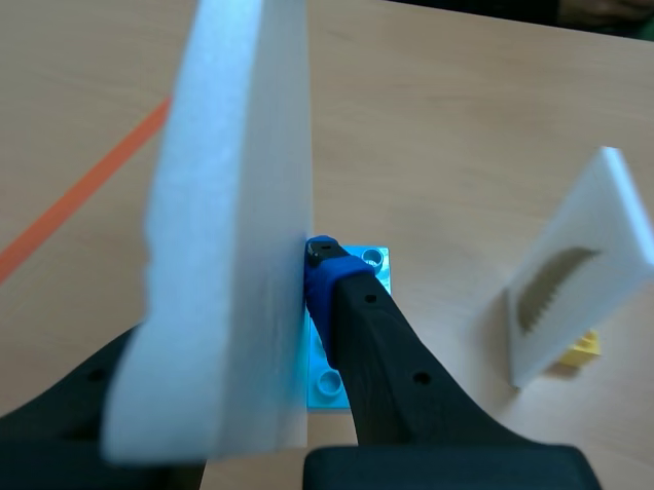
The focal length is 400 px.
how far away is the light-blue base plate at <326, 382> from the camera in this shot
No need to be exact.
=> Approx. 0.14 m
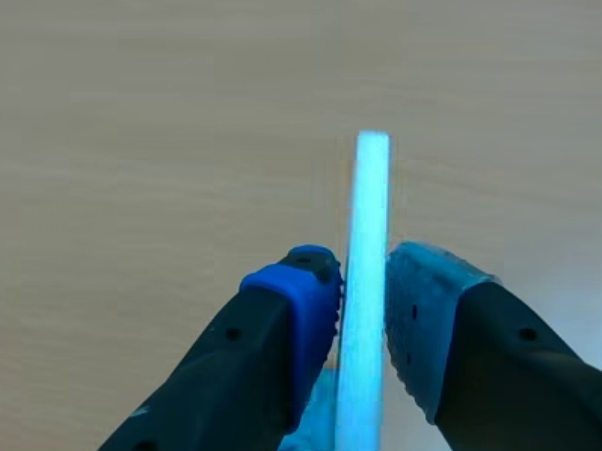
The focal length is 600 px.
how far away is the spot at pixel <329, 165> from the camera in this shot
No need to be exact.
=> Approx. 0.22 m
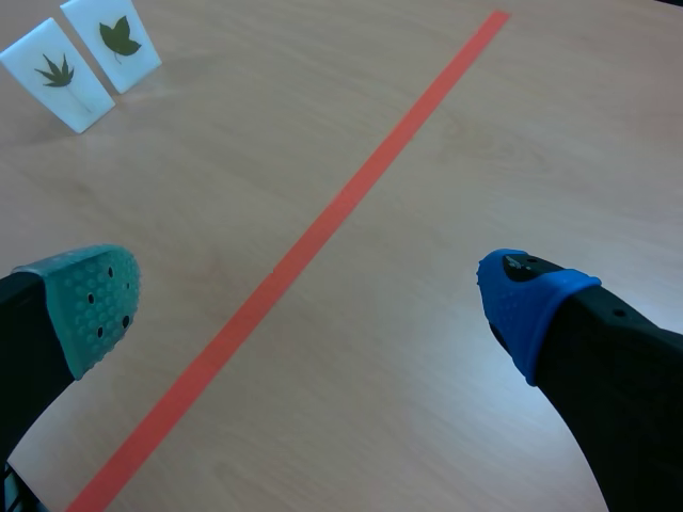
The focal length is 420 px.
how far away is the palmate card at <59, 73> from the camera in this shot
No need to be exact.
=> Approx. 0.38 m
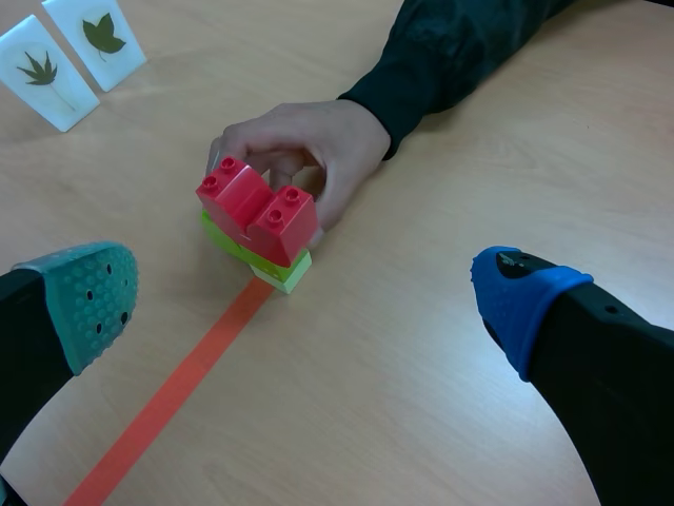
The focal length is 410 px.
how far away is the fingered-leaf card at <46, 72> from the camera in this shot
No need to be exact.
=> Approx. 0.38 m
